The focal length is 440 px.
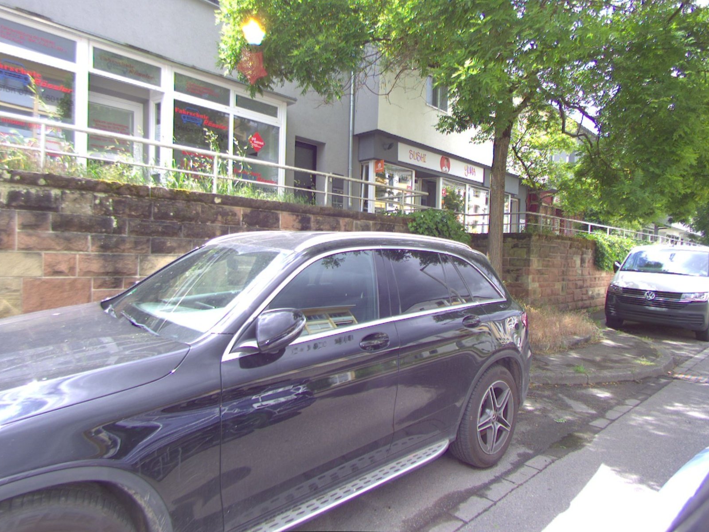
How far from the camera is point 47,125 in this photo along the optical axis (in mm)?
3554

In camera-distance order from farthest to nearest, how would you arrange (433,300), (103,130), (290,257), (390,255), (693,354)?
(693,354), (103,130), (433,300), (390,255), (290,257)

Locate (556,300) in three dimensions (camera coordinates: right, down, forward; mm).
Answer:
(4369, 715, 9826)

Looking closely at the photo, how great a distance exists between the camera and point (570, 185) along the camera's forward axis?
10893 mm

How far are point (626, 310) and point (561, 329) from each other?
392cm

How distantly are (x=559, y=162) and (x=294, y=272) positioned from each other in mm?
11514

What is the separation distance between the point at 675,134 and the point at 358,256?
491 centimetres

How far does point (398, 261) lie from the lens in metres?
2.78

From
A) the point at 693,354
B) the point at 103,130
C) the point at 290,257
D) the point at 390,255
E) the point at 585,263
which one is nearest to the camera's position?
the point at 290,257

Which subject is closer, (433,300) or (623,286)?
(433,300)

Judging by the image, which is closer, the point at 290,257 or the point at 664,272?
the point at 290,257

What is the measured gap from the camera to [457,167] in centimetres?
1462

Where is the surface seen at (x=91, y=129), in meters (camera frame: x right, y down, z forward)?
(-2.36, -1.17, 3.80)

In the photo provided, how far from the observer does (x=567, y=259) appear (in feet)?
35.8

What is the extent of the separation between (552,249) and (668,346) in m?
2.95

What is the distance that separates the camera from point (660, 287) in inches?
372

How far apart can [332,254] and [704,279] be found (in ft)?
32.7

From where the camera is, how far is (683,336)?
950cm

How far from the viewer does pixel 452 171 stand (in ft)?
47.4

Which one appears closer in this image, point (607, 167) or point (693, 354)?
point (693, 354)

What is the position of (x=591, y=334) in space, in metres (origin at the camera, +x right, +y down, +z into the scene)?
(3.86, 1.07, 7.44)

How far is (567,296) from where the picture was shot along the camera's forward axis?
10.9 m

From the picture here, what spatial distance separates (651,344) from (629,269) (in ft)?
10.5
